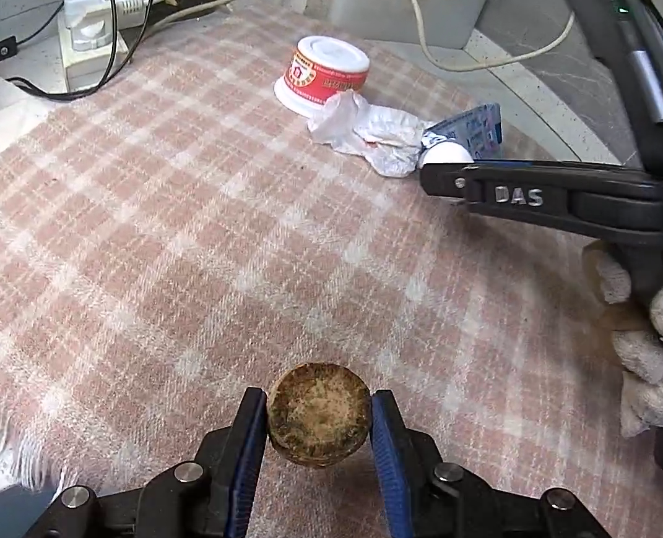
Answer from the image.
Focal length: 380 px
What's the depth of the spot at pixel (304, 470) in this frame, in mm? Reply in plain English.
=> The camera is 136 millimeters from the spot at pixel (304, 470).
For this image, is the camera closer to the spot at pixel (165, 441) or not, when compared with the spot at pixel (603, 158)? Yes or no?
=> Yes
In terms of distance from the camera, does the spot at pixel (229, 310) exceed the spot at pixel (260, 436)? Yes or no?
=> Yes
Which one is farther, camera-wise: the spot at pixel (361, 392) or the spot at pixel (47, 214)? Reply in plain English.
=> The spot at pixel (47, 214), by depth.
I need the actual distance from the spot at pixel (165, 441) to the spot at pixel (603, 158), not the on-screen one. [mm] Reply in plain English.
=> That's roughly 573 millimeters.
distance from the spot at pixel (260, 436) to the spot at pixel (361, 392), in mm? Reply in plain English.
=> Roughly 33 millimeters.
